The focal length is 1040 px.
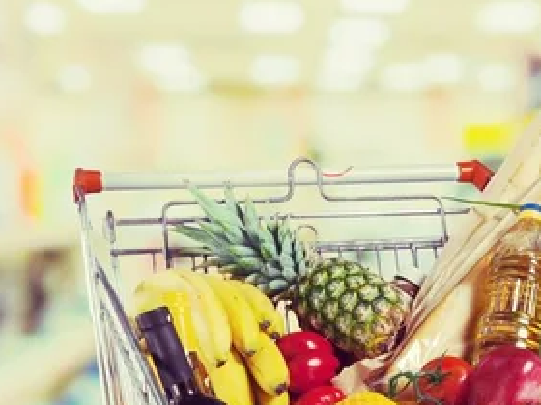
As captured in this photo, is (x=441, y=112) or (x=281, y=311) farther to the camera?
(x=441, y=112)

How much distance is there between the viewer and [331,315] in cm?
134

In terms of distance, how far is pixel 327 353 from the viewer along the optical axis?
1.31 m

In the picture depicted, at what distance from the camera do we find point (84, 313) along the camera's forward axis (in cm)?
440

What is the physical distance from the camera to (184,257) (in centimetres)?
143

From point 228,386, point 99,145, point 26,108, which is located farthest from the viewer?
point 99,145

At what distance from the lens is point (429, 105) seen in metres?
14.1

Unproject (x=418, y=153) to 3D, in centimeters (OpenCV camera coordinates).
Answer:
(191, -64, 1351)

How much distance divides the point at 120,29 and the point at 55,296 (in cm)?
558

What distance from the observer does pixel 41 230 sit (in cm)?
350

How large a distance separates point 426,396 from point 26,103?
4.21m

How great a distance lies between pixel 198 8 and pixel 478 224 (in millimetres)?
7339

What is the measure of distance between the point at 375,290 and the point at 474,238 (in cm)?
15

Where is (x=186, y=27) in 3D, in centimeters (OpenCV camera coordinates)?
(-75, -155, 931)

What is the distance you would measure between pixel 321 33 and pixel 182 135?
4.44 m

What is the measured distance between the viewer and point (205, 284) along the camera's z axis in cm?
123

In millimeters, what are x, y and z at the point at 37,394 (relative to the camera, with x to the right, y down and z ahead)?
(-722, 596, 3240)

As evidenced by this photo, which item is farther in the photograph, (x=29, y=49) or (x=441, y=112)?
(x=441, y=112)

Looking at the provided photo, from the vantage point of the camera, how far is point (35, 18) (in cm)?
859

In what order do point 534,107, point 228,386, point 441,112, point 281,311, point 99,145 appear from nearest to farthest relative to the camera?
point 228,386 < point 281,311 < point 534,107 < point 99,145 < point 441,112

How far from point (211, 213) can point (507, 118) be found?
11.9 metres

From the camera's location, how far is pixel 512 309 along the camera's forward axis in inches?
49.0
